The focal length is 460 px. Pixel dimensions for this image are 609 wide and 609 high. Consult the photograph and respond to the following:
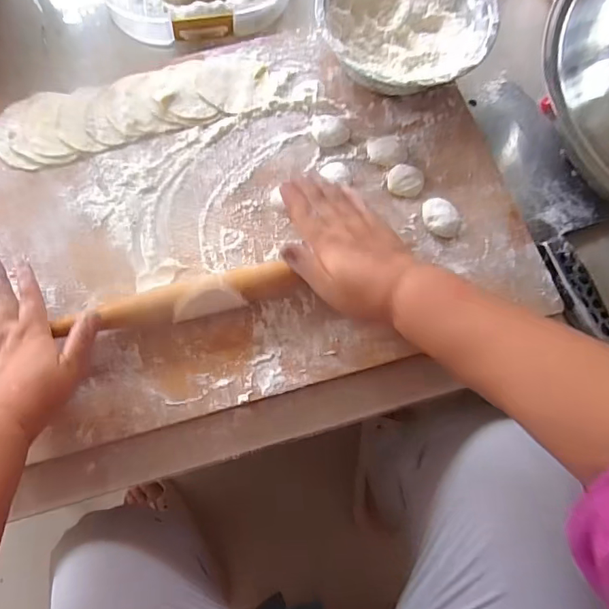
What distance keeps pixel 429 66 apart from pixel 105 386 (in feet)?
1.386

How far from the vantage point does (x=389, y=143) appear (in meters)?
0.463

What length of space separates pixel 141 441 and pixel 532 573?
0.331 meters

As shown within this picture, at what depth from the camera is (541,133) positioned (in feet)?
1.663

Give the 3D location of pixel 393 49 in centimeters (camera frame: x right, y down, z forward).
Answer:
(8.3, -24.8, 47.8)

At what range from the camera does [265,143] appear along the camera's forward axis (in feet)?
1.495

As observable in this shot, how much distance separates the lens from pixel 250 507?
80.2 centimetres

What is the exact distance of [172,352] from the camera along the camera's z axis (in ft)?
1.268

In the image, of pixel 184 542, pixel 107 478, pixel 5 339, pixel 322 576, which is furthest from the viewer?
pixel 322 576

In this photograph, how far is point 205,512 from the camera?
2.566 feet

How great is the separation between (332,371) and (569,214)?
27.9 cm

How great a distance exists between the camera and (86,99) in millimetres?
442

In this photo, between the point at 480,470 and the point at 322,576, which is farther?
the point at 322,576

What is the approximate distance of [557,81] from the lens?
0.420 meters

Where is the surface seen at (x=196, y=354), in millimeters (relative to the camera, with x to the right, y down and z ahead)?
(-95, 44, 388)

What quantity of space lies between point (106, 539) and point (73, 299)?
23.2cm

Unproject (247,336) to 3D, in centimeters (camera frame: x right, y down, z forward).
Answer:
(-5.2, 2.9, 39.9)

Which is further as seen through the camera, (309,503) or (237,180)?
(309,503)

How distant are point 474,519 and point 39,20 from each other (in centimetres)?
67.5

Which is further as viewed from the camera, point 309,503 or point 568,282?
point 309,503

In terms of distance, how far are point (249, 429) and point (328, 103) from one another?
32.5 cm

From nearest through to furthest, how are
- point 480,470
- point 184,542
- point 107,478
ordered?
point 107,478 < point 480,470 < point 184,542

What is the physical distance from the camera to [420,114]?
0.482m
